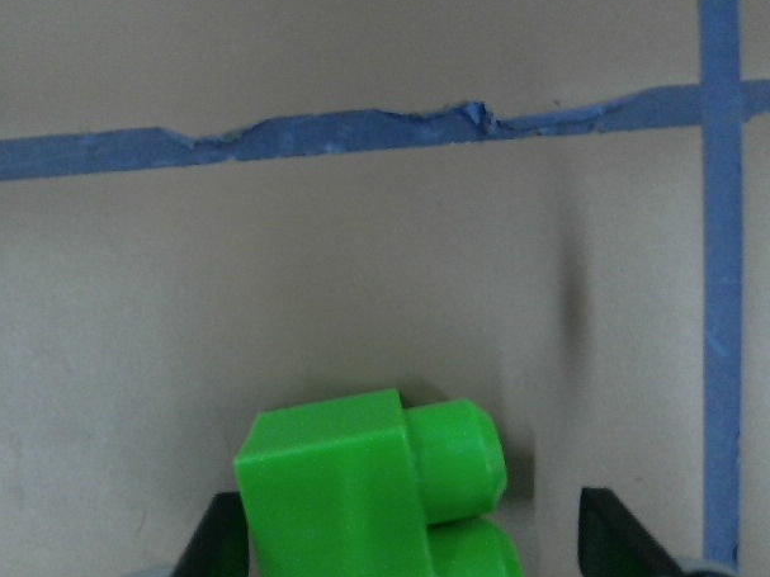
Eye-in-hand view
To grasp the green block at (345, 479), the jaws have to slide left.
